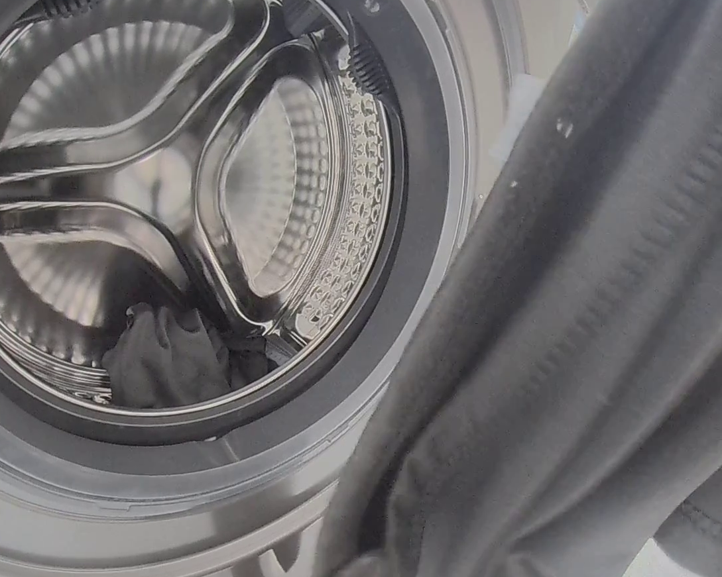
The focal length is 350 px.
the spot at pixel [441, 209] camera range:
9.7 in
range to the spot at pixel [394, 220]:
11.4 in
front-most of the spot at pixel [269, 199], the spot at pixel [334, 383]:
the spot at pixel [334, 383]
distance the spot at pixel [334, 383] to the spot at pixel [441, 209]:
6.1 in
